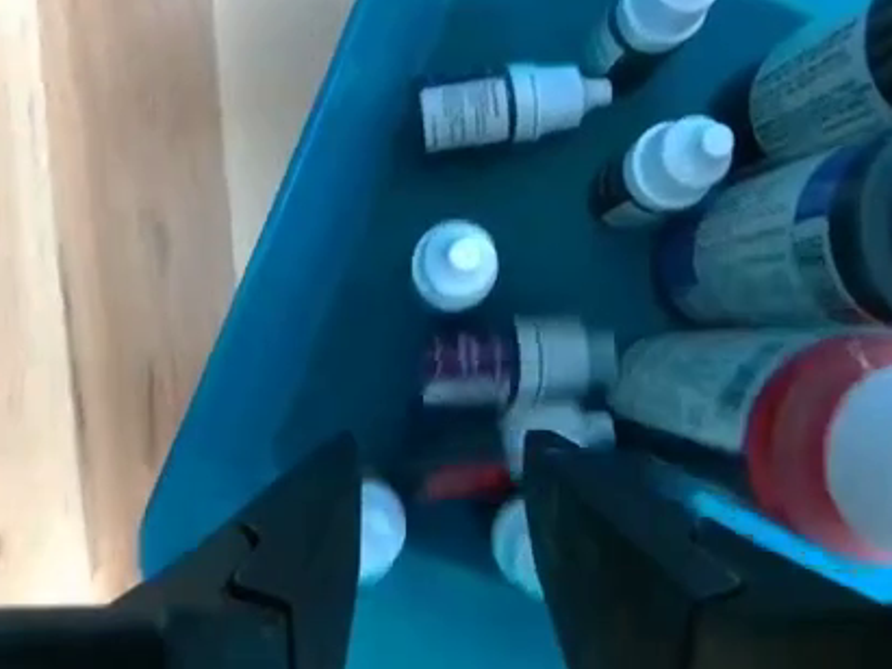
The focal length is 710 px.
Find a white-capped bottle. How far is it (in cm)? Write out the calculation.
Position in the image: (671, 168)
Opposite edges: (635, 144), (693, 206)
Apparent size = √((693 - 635)² + (206 - 144)²) = 85 px
Real size ≈ 1.8 cm
Depth = focal length × real size / apparent size = 710 × 1.8 / 85 = 15.0 cm
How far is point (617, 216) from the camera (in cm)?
16.7
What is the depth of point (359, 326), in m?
0.163
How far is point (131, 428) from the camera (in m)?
0.172
